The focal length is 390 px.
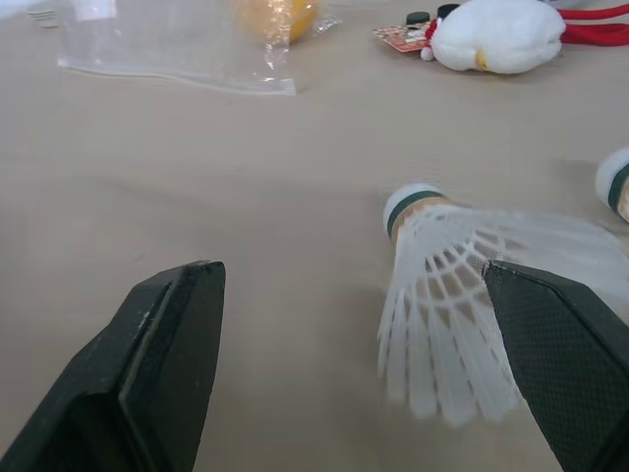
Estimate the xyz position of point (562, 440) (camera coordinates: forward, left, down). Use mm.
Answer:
(70, -46, 37)

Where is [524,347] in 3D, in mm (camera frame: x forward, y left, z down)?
(82, -45, 24)

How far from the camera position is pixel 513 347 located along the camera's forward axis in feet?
0.286

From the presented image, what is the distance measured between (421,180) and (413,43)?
5.85 inches

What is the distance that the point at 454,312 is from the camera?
125mm

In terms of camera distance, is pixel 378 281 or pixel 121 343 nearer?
pixel 121 343

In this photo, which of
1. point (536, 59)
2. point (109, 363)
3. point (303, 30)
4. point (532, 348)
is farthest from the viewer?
point (303, 30)

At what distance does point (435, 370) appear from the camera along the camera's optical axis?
0.377ft

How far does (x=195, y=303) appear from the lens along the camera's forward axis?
0.076 meters

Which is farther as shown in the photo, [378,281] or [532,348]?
[378,281]

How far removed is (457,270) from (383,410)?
2.04 inches

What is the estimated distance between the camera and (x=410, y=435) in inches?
3.93

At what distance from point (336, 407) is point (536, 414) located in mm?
51

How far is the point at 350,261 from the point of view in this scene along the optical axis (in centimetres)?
14.8

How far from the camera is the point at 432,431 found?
3.90 inches

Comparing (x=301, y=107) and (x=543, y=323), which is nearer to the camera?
(x=543, y=323)

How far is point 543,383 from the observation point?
0.247 ft

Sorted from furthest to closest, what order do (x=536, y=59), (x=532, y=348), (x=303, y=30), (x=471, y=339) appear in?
(x=303, y=30) → (x=536, y=59) → (x=471, y=339) → (x=532, y=348)

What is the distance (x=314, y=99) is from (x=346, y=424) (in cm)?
21.4

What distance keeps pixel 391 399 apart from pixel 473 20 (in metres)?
0.239

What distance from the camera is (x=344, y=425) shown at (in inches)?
4.11

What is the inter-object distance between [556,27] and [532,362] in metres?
0.224

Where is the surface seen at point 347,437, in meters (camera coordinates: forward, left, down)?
(0.102, -0.009, 0.053)
